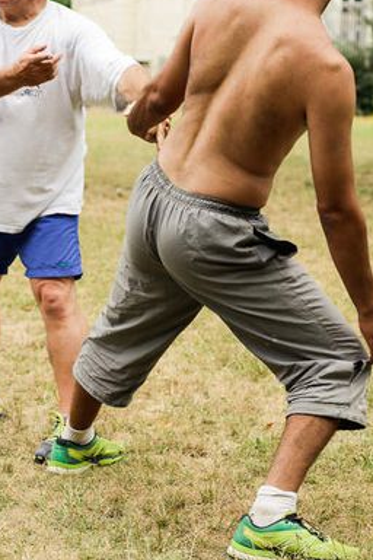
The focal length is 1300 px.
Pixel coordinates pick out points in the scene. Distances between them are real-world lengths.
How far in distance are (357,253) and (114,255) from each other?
6191 millimetres

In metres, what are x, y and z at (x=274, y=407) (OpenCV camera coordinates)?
(0.41, 0.60, 6.09)

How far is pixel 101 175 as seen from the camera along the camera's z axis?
16.6m

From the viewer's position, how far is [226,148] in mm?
4013

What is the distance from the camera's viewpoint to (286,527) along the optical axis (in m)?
4.11

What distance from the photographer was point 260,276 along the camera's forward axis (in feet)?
13.5

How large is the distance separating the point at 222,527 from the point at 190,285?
892 millimetres

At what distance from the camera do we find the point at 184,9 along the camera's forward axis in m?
49.5

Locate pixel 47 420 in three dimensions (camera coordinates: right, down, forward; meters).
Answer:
(-0.62, 0.63, 5.74)

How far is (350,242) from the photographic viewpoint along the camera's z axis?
3.98 meters

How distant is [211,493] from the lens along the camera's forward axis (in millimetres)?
4797

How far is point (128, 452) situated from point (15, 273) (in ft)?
14.5

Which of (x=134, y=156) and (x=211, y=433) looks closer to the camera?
(x=211, y=433)

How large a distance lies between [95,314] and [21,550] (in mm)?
3991

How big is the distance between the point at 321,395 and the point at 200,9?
49.6 inches

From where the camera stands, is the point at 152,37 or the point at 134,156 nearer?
the point at 134,156

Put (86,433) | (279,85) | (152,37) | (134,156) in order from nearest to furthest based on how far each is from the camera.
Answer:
(279,85) → (86,433) → (134,156) → (152,37)

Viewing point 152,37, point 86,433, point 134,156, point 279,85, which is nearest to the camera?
point 279,85

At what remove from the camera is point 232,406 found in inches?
239

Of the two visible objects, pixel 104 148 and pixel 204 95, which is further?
pixel 104 148

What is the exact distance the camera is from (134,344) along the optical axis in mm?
4534

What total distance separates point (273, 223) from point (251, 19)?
8.46 meters

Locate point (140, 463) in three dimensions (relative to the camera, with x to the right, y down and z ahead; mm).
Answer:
(-182, 728, 5146)
